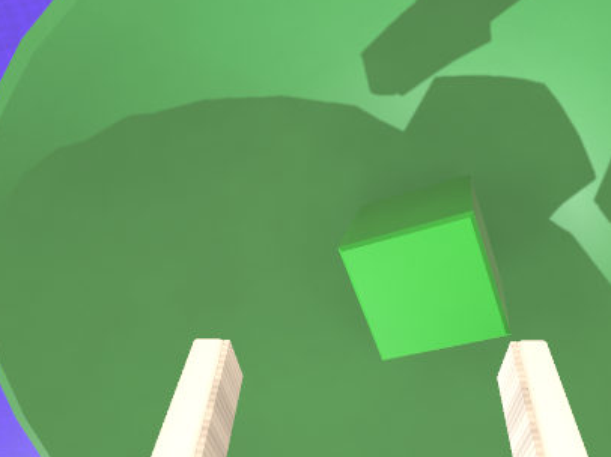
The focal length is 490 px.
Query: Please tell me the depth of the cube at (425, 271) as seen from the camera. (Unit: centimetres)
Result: About 13 centimetres.
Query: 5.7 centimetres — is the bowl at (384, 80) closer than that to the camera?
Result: No.
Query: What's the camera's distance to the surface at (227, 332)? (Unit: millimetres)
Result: About 182 millimetres.
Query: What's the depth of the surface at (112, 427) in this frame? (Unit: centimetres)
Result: About 16 centimetres.
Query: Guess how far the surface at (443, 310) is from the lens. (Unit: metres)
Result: About 0.13 metres.
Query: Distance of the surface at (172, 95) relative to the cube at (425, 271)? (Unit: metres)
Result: About 0.08 metres.
